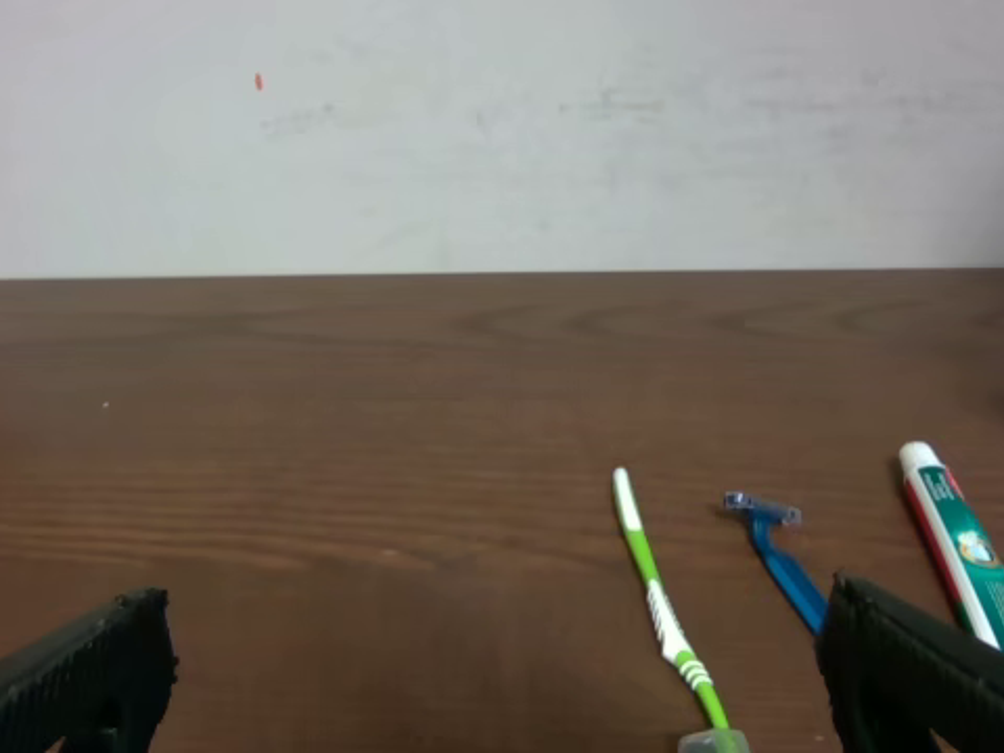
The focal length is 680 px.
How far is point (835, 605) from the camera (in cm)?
9.2
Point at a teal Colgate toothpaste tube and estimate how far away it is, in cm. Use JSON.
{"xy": [990, 605], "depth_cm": 27.5}
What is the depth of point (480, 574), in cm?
31.8
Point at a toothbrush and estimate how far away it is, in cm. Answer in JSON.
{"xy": [678, 655], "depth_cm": 26.7}
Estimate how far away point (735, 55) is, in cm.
51.5
